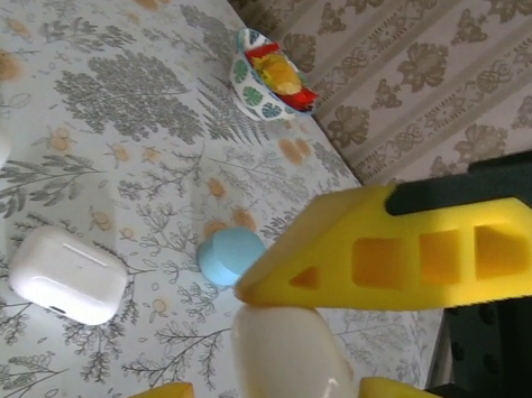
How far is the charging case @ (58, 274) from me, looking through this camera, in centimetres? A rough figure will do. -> 22 cm.
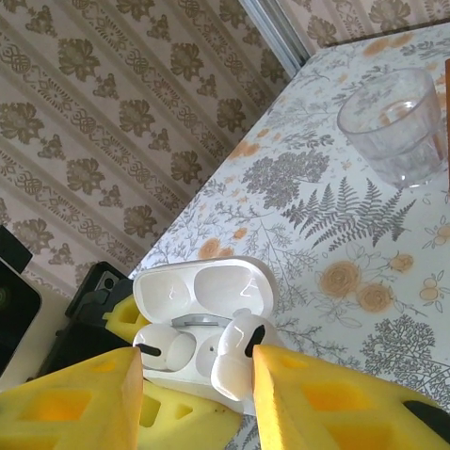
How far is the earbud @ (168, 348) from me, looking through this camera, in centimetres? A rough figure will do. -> 12 cm.
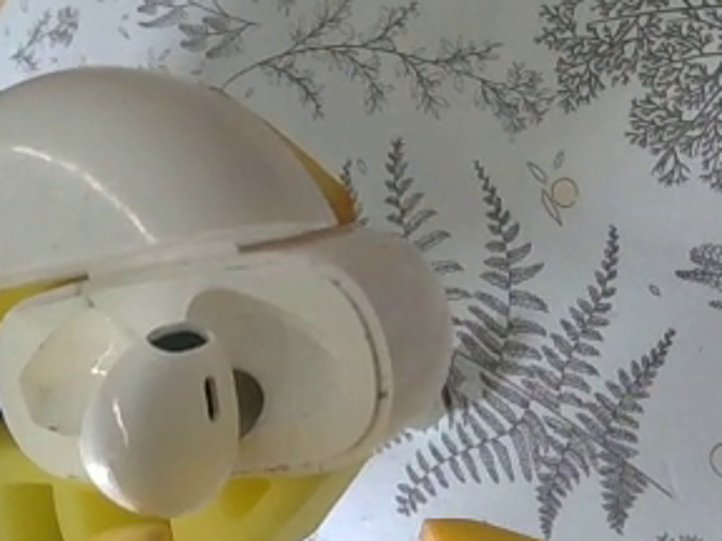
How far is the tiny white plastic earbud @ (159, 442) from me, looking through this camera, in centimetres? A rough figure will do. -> 8 cm.
